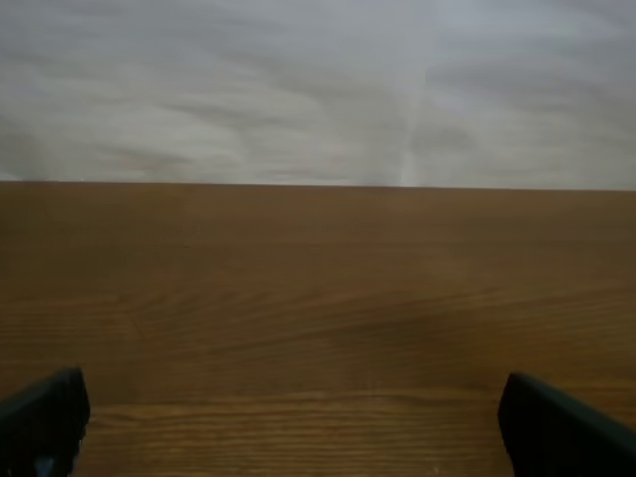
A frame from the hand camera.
Find the distance between the point at (333, 191) and the camera.

630 mm

Which sits in front relative to the camera, the point at (138, 179) or the point at (390, 375)?

the point at (390, 375)

Is the point at (433, 130) less than 300 mm out from the lens? Yes or no?

no

What depth does the camera see the point at (414, 150) at?

649 mm

Looking at this photo, what's the depth of the point at (506, 171)?

697 mm

Estimate the camera's range to the point at (628, 62).

638 mm

distance from the point at (138, 179) to the point at (390, 375)?

446 mm

